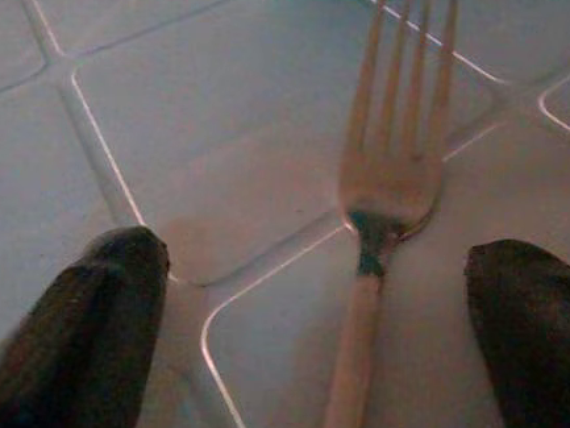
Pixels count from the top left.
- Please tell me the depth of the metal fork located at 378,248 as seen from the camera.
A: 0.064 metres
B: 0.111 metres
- B
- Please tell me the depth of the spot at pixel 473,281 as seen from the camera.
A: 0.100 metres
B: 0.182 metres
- A
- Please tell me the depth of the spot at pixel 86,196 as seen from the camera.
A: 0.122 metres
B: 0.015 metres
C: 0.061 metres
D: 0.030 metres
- A
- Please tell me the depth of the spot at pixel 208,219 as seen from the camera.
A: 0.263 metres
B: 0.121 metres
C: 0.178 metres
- B
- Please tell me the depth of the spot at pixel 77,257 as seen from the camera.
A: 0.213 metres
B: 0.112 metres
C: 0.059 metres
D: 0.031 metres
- B
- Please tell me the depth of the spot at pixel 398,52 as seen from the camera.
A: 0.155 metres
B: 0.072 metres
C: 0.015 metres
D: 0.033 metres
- A
